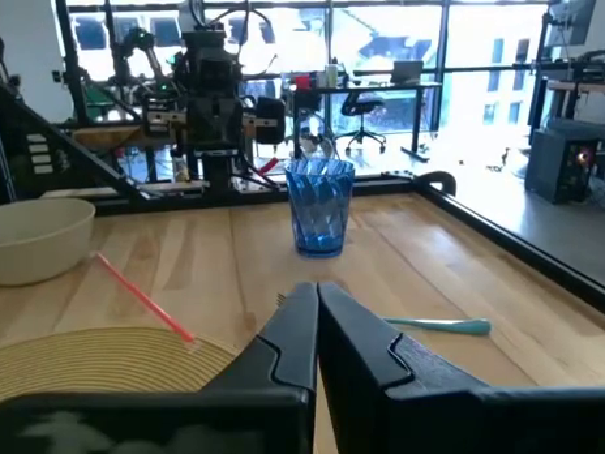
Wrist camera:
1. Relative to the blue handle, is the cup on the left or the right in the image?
left
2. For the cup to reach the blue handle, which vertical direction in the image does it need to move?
down
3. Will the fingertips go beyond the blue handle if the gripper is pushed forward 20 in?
yes
